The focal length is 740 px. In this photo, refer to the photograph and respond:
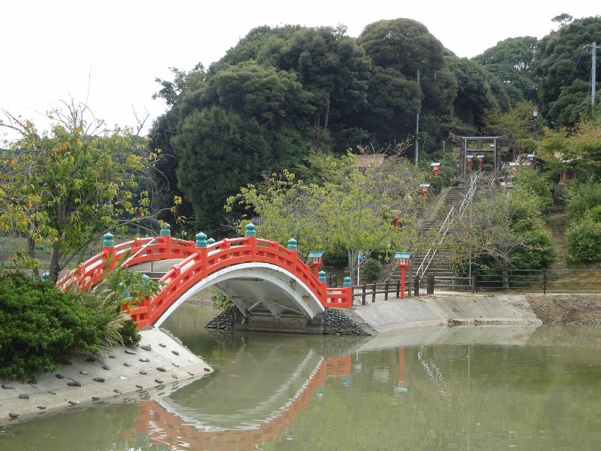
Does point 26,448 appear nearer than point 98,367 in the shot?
Yes

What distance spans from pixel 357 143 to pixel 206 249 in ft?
91.1

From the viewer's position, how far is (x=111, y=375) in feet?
41.5

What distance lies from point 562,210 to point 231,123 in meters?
16.3

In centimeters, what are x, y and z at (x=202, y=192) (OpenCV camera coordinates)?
(-487, -166, 3719)

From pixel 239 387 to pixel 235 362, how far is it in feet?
9.34

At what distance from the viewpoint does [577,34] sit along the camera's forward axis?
46841 millimetres

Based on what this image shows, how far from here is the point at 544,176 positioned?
35.3 meters

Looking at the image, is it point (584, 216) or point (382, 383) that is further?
point (584, 216)

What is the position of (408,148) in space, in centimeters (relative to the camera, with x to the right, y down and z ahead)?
(669, -477, 4609)

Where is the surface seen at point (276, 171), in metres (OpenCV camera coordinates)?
(-1.21, -2.69, 37.38)

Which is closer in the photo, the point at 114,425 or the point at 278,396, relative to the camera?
the point at 114,425

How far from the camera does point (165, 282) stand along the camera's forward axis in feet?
50.9

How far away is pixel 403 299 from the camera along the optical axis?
2445cm

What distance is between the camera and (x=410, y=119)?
4634cm

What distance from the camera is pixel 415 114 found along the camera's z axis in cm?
4628

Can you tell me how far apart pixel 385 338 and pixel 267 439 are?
1125 centimetres

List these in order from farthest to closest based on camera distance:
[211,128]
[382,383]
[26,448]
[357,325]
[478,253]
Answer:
[211,128] > [478,253] > [357,325] > [382,383] > [26,448]

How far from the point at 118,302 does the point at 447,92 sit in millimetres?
37958

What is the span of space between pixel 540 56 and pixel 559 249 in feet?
78.9

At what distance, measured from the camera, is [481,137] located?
132 feet

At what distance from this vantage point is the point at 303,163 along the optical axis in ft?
128

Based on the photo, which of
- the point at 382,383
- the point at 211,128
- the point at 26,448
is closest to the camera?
the point at 26,448
